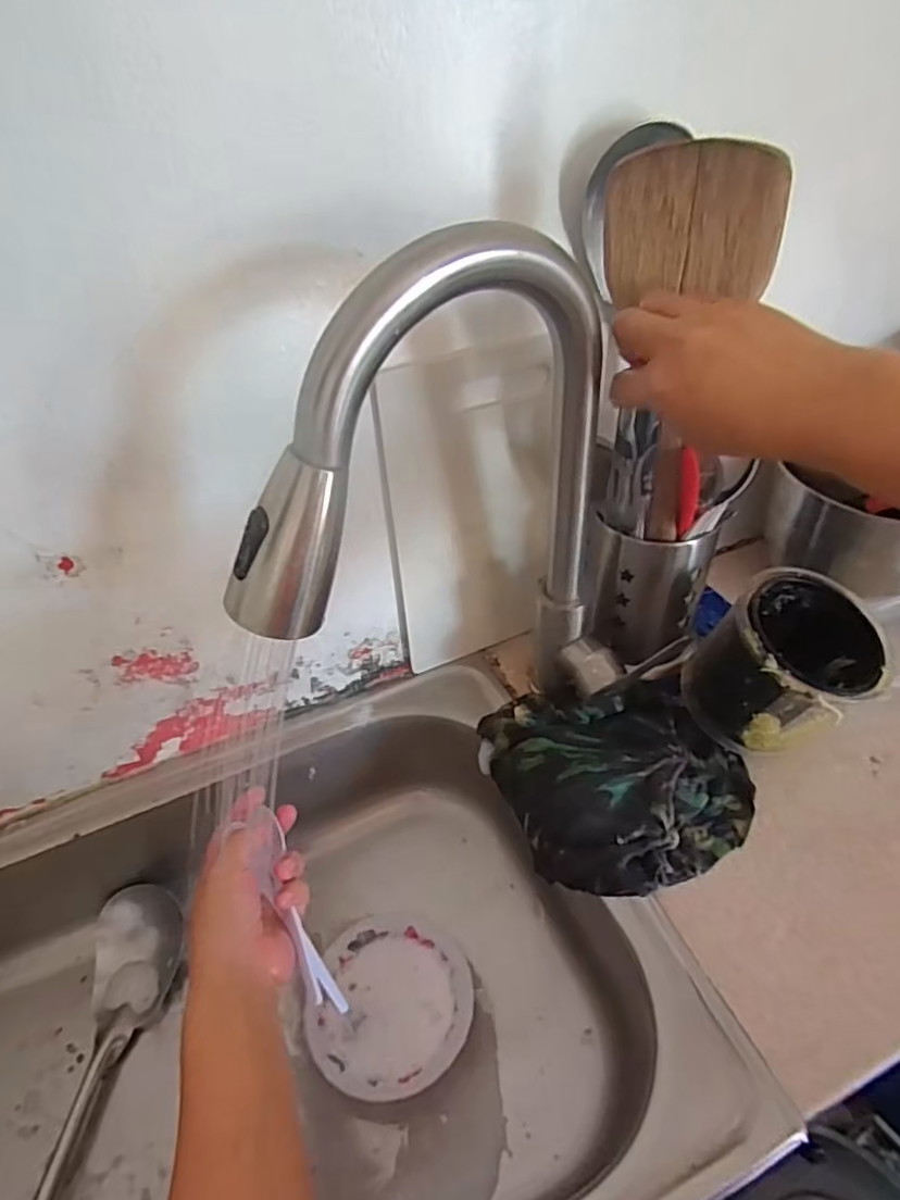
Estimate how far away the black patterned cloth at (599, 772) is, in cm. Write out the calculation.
Endpoints: (484, 772), (749, 772)
Actual span: about 20.4 cm
Apparent span = 749 - 484 = 265 px
Focal length: about 680 px
Depth = focal length * actual span / apparent span = 680 * 20.4 / 265 = 52.3 cm
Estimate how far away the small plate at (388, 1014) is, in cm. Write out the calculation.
Endpoints: (386, 918), (386, 1103)
Actual span: about 14.2 cm
Apparent span = 1103 - 918 = 185 px
Depth = focal length * actual span / apparent span = 680 * 14.2 / 185 = 52.2 cm
